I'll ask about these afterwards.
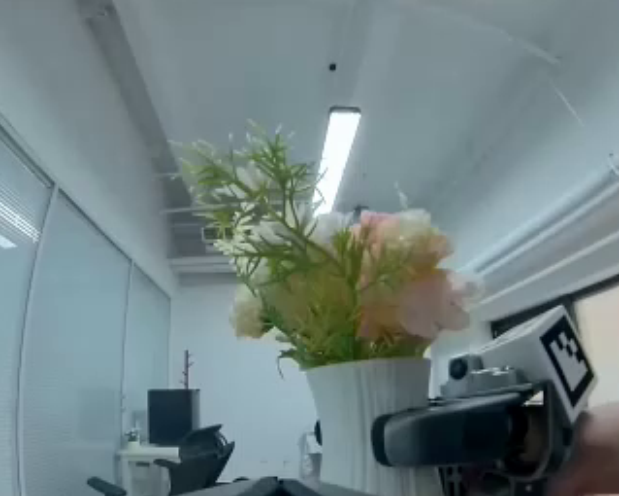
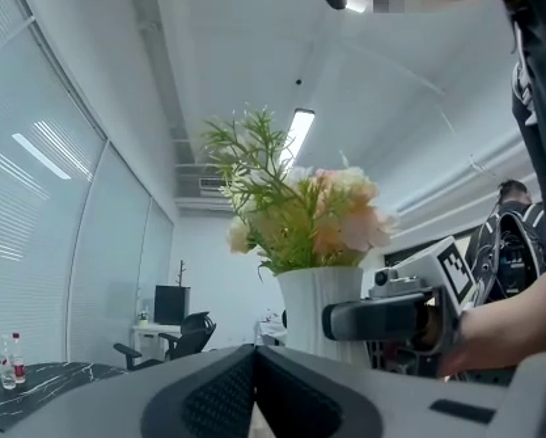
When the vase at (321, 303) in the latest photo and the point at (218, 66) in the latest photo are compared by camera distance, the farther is the point at (218, 66) in the latest photo.
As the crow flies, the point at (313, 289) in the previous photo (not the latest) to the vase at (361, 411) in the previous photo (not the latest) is 0.07 m.
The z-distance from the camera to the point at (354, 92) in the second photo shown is 2.19 m.
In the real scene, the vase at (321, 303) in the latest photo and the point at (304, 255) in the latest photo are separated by 0.04 m, point to point.
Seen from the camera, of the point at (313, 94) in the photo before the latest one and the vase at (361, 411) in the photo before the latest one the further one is the point at (313, 94) in the photo before the latest one.
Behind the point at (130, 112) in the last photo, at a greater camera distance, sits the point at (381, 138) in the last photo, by 1.19 m.
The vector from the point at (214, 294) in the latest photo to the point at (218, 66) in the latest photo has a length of 3.34 m.
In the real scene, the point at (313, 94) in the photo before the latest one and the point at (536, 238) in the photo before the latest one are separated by 1.96 m, point to point.
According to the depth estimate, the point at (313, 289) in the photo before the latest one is 0.13 m from the camera.
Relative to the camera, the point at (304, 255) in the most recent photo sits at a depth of 0.14 m.
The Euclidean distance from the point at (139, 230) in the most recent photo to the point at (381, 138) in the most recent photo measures 3.57 m.
